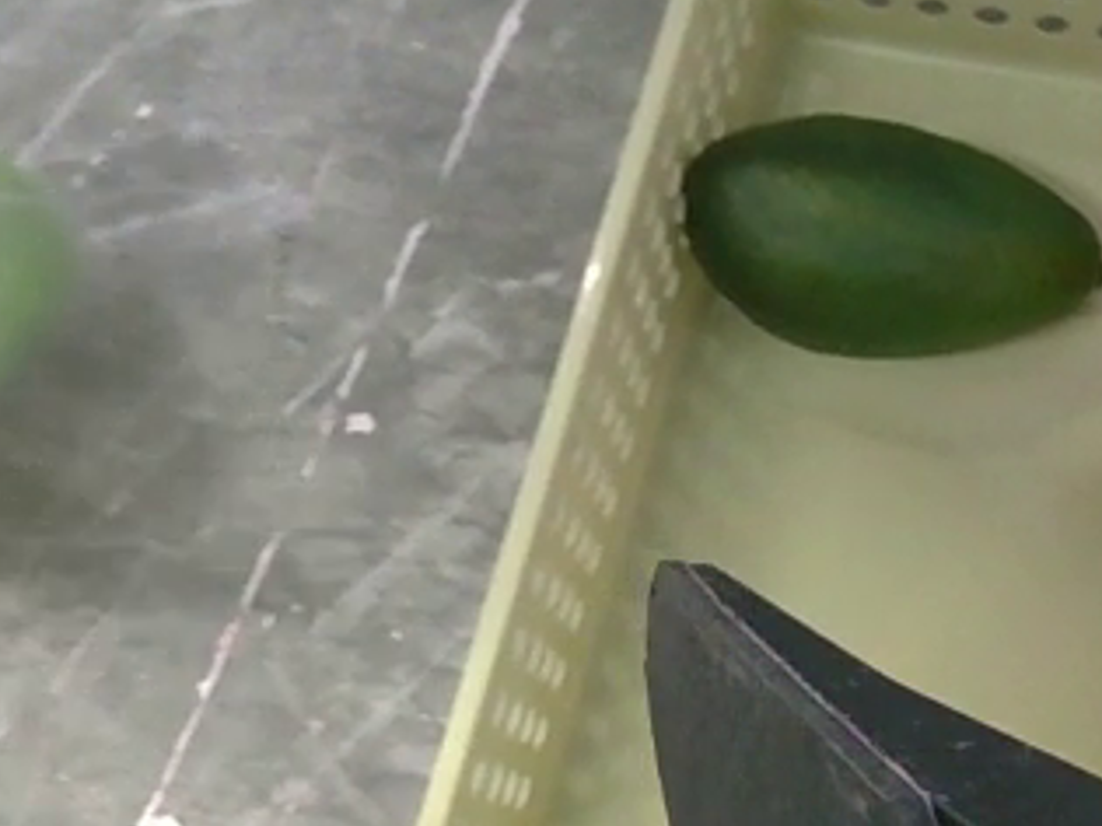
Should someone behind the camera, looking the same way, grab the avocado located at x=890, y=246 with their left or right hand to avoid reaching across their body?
right
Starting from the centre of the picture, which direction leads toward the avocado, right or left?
right
